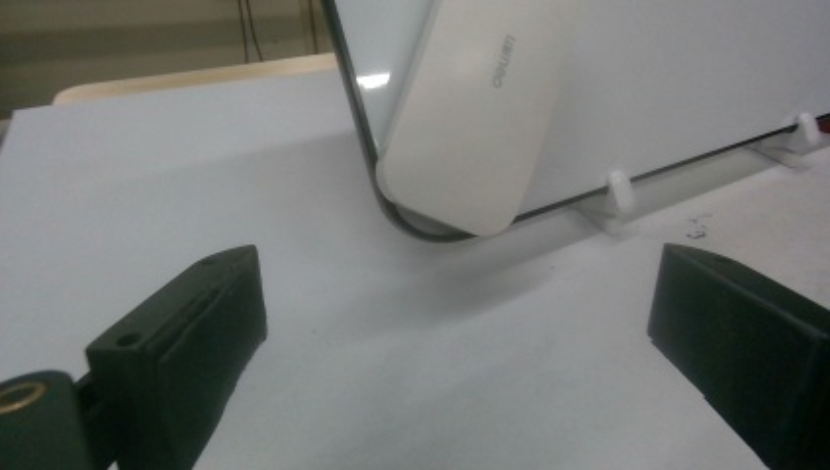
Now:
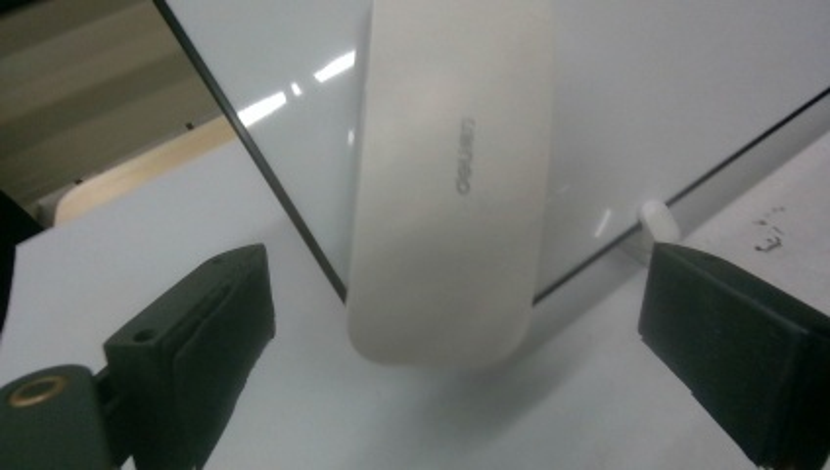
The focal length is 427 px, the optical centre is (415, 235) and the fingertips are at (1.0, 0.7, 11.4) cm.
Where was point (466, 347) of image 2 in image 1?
[466, 213]
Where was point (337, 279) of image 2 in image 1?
[373, 149]
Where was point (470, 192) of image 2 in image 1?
[501, 87]
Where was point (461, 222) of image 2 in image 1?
[484, 112]
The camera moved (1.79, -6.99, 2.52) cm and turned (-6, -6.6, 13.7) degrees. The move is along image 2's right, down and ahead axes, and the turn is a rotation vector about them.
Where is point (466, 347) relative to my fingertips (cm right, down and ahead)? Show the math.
In image 1: (466, 213)
Lens distortion: small
Without the rotation = (466, 213) rotated by (6, 6.6, -13.7) degrees = (505, 149)
Shift in y = 149 - 347 = -198 px
Pixels from centre = 149 - 235 = -86 px
Depth = (focal length * move down - pixels from centre * move ahead) / shift = (427 * (-6.99) - (-86) * 2.52) / (-198) = (-2984.73 - (-216.72)) / (-198) = -2768.01 / (-198) = 14.0 cm
Right of the camera = (x - centre x) * depth / focal length = (466 - 415) * 14.0 / 427 = 1.7 cm
Down from the camera = (y - centre y) * depth / focal length = (347 - 235) * 14.0 / 427 = 3.7 cm
Offset = (right, down, depth) - fingertips = (1.7, 3.7, 14.0) - (1.0, 0.7, 11.4) = (0.7, 3.0, 2.6) cm
Would the fingertips close on that exact spot? no
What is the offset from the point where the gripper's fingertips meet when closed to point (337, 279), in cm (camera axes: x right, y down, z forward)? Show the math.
In image 1: (373, 149)
Lens distortion: small
Without the rotation = (373, 149) rotated by (6, 6.6, -13.7) degrees = (397, 109)
Shift in y = 109 - 279 = -170 px
Pixels from centre = 109 - 235 = -126 px
Depth = (focal length * move down - pixels from centre * move ahead) / shift = (427 * (-6.99) - (-126) * 2.52) / (-170) = (-2984.73 - (-317.52)) / (-170) = -2667.21 / (-170) = 15.7 cm
Right of the camera = (x - centre x) * depth / focal length = (337 - 415) * 15.7 / 427 = -2.9 cm
Down from the camera = (y - centre y) * depth / focal length = (279 - 235) * 15.7 / 427 = 1.6 cm
Offset = (right, down, depth) - fingertips = (-2.9, 1.6, 15.7) - (1.0, 0.7, 11.4) = (-3.9, 0.9, 4.3) cm
Would the fingertips close on that exact spot? no
